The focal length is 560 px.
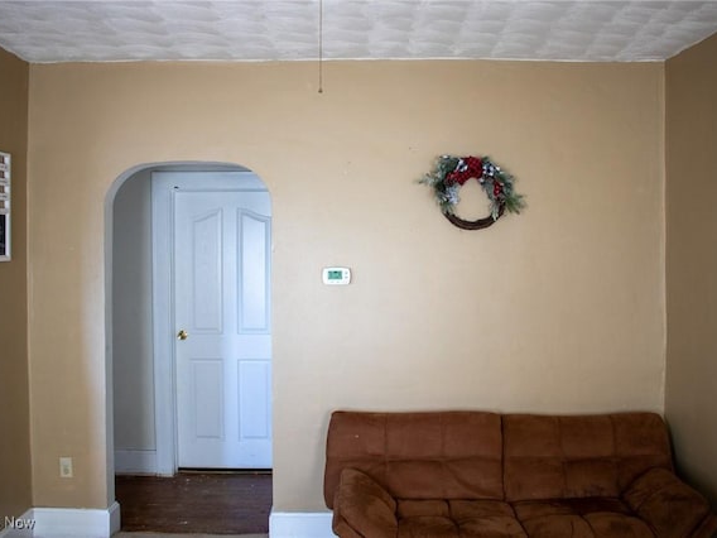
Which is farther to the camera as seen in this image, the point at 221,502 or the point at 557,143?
the point at 221,502

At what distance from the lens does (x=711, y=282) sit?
250cm

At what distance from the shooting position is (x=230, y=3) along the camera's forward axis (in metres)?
2.27

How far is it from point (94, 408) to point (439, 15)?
2562 millimetres

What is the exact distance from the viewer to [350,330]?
2.90 metres

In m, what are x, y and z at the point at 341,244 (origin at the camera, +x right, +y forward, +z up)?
(-0.09, 2.89, 0.13)

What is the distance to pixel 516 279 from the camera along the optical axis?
287cm

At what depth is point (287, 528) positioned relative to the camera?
9.49 feet

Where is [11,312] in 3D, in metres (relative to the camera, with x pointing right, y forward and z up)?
(-1.73, 2.83, -0.22)

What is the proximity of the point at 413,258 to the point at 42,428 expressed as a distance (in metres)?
2.13

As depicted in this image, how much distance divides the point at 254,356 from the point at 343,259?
4.04 feet

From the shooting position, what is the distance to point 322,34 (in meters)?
2.56

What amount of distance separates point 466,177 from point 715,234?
1.13 m

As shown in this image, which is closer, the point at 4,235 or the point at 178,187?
the point at 4,235

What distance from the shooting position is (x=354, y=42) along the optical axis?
2.64 meters

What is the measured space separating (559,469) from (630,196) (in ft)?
4.62

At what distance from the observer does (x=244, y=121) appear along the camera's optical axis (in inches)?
114

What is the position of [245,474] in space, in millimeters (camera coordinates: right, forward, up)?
(-754, 3770, -1371)

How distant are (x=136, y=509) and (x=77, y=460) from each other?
1.79 feet

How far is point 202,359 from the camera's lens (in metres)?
3.77
